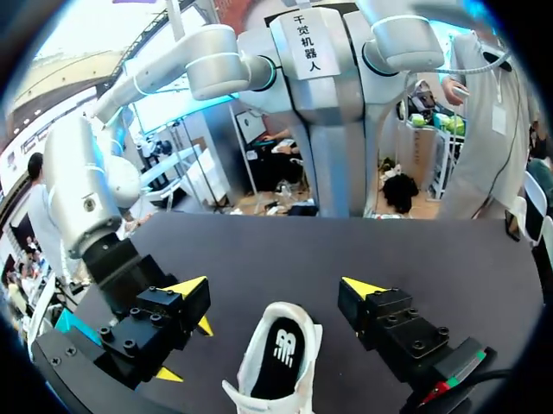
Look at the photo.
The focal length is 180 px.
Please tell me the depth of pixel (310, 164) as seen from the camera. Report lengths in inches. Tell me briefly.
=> From where the picture was taken, pixel (310, 164) is about 31.4 inches away.
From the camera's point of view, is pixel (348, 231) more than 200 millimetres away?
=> Yes
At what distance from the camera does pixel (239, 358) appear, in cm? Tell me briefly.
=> The distance from the camera to pixel (239, 358) is 24.1 centimetres.
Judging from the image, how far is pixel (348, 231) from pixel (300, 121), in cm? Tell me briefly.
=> Pixel (348, 231) and pixel (300, 121) are 43.5 centimetres apart.
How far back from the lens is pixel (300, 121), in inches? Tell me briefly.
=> Seen from the camera, pixel (300, 121) lies at a depth of 24.2 inches.
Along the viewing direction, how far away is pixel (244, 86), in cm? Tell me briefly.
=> Seen from the camera, pixel (244, 86) lies at a depth of 35.1 centimetres.
